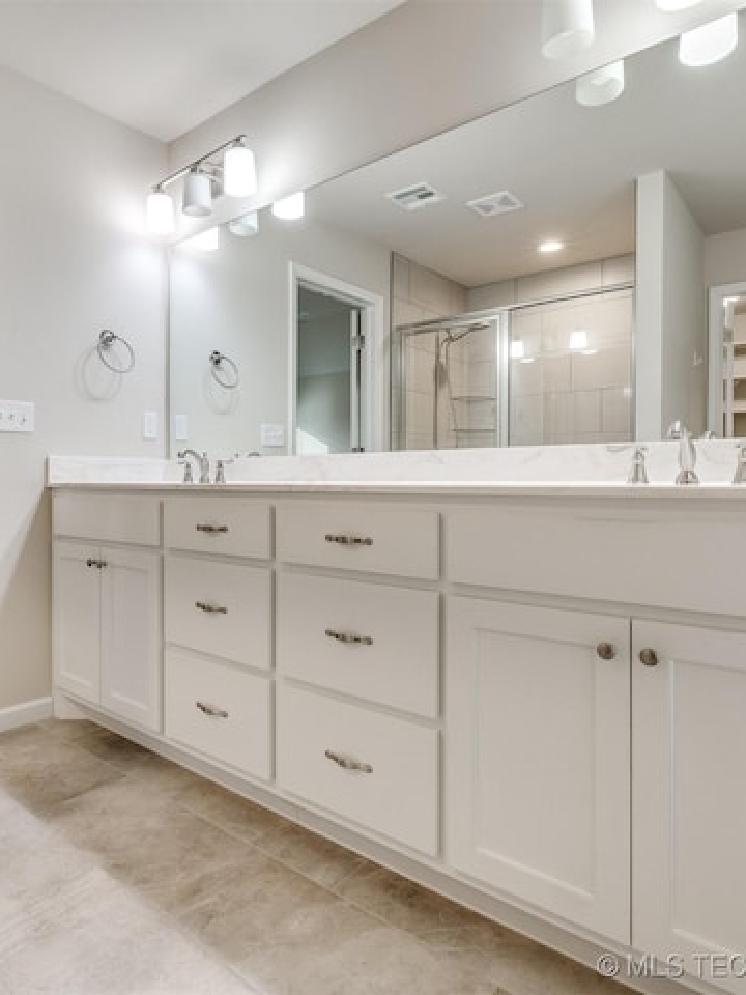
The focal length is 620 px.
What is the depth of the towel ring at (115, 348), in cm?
254.5
